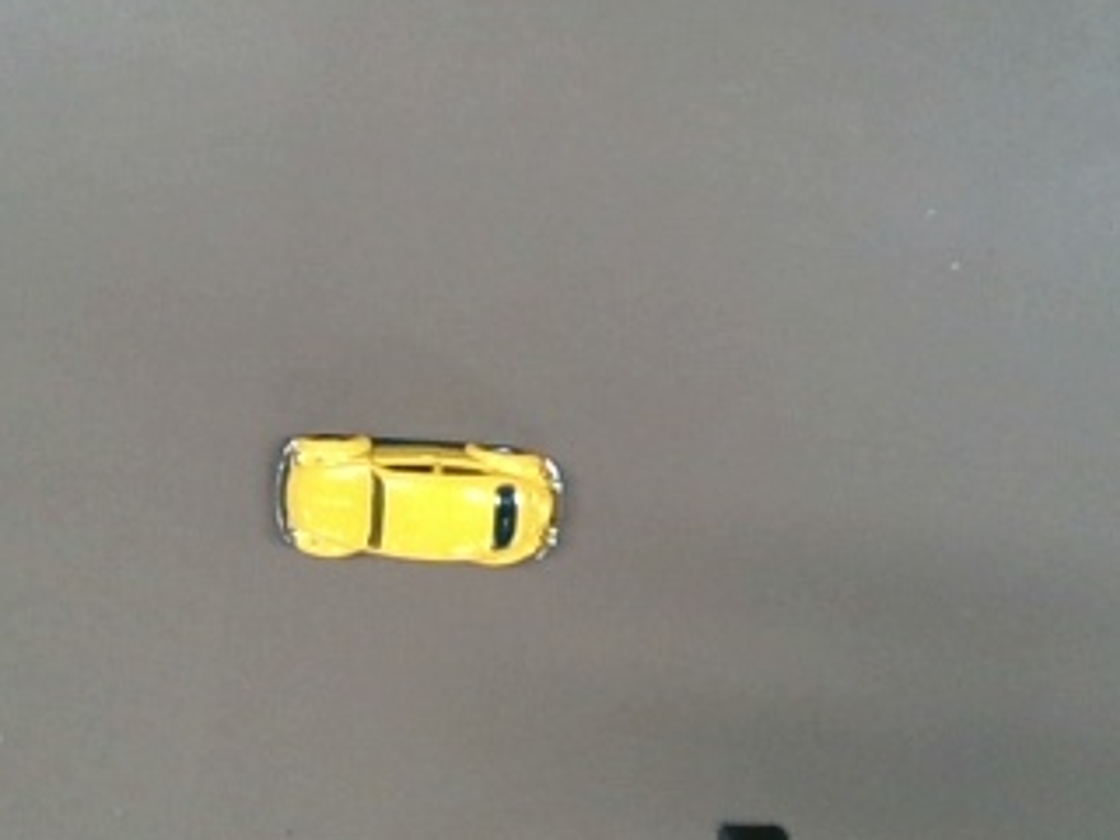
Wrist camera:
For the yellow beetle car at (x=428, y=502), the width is 1.8in.
